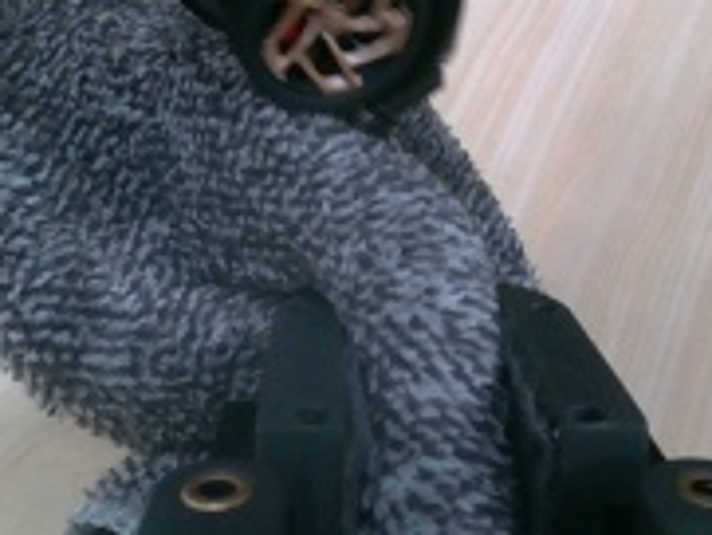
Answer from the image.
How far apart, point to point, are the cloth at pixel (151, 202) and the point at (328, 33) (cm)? About 3.1 cm apart.
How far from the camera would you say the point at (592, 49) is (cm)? 31.5 cm, roughly.
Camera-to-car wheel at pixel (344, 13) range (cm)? It's roughly 9.0 cm from the lens.
